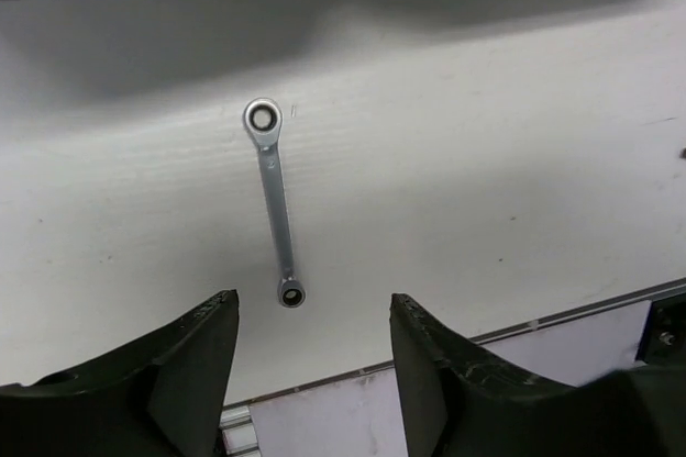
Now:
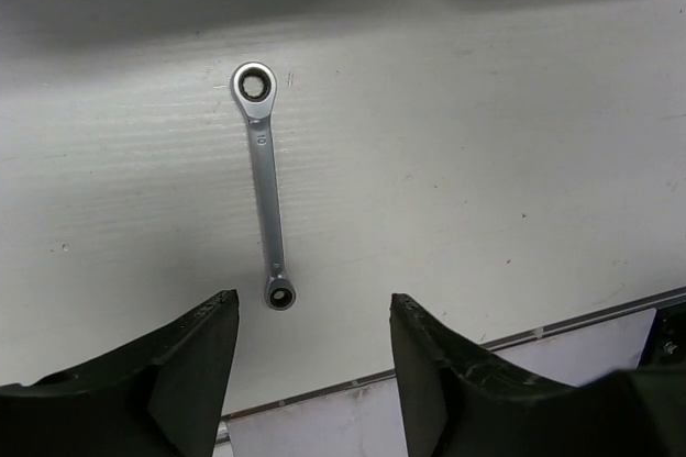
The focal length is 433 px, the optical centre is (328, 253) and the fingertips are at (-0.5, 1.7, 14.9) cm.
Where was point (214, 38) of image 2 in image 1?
[228, 80]
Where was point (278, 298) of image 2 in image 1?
[290, 297]
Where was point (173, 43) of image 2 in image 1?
[194, 86]
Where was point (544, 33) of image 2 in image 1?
[523, 55]
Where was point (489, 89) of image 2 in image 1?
[474, 107]
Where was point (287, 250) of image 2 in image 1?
[296, 255]
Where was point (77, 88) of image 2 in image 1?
[117, 128]
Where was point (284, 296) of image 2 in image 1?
[295, 295]
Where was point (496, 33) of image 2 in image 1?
[477, 58]
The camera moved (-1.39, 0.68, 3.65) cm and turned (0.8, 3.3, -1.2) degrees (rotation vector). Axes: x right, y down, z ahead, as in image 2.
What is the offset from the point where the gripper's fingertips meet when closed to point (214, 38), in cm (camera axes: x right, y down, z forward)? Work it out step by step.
Same point in image 1: (228, 80)
Lens distortion: small
Without the rotation = (228, 80) rotated by (-0.8, -3.3, 1.2) degrees = (206, 82)
Parallax in y = 82 − 38 = 44 px
Pixels from centre = 82 − 253 = -171 px
Depth = (focal length × move down − pixels from centre × move ahead) / parallax = (433 × 0.68 − (-171) × 3.65) / 44 = (294.44 − (-624.15)) / 44 = 918.59 / 44 = 20.9 cm
Right of the camera = (x − centre x) × depth / focal length = (214 − 328) × 20.9 / 433 = -5.5 cm
Down from the camera = (y − centre y) × depth / focal length = (38 − 253) × 20.9 / 433 = -10.4 cm
Offset = (right, down, depth) − fingertips = (-5.5, -10.4, 20.9) − (-0.5, 1.7, 14.9) = (-5.0, -12.1, 6.0) cm
Between the fingers? no
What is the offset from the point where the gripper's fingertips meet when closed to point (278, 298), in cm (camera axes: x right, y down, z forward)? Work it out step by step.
Same point in image 1: (290, 297)
Lens distortion: small
Without the rotation = (290, 297) rotated by (-0.8, -3.3, 1.2) degrees = (264, 302)
Parallax in x = 264 − 278 = -14 px
Pixels from centre = 264 − 328 = -64 px
Depth = (focal length × move right − pixels from centre × move ahead) / parallax = (433 × (-1.39) − (-64) × 3.65) / (-14) = (-601.87 − (-233.6)) / (-14) = -368.27 / (-14) = 26.3 cm
Right of the camera = (x − centre x) × depth / focal length = (278 − 328) × 26.3 / 433 = -3.0 cm
Down from the camera = (y − centre y) × depth / focal length = (298 − 253) × 26.3 / 433 = 2.7 cm
Offset = (right, down, depth) − fingertips = (-3.0, 2.7, 26.3) − (-0.5, 1.7, 14.9) = (-2.5, 1.0, 11.4) cm
Between the fingers? no
